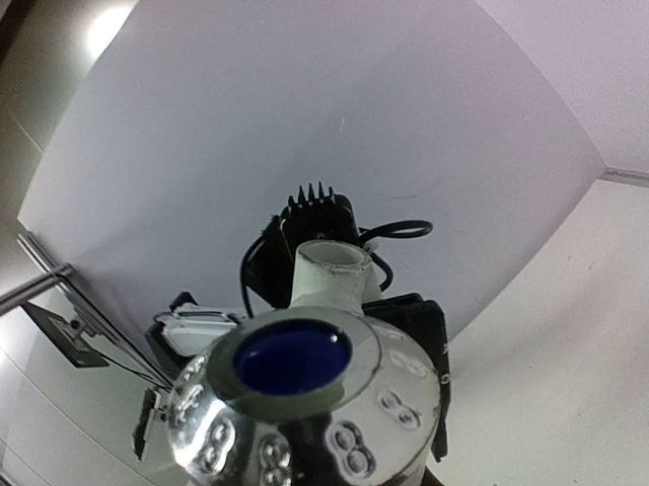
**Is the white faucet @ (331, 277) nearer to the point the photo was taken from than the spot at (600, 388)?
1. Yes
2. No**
1

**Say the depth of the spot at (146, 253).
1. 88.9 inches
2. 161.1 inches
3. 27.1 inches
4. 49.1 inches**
3

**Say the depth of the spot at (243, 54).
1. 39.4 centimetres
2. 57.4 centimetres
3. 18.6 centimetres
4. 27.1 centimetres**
2

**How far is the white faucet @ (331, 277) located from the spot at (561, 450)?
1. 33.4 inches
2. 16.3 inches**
2

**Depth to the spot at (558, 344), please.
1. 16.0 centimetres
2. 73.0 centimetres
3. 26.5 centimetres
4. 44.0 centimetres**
4

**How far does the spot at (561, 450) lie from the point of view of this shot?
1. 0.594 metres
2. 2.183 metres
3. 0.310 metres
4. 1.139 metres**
3

